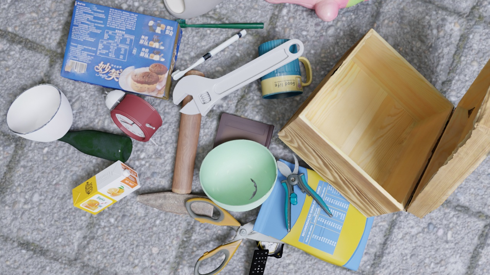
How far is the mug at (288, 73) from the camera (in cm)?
72.1
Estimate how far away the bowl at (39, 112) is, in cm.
69.6
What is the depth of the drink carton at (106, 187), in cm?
70.6
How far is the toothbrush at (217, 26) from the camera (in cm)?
74.3
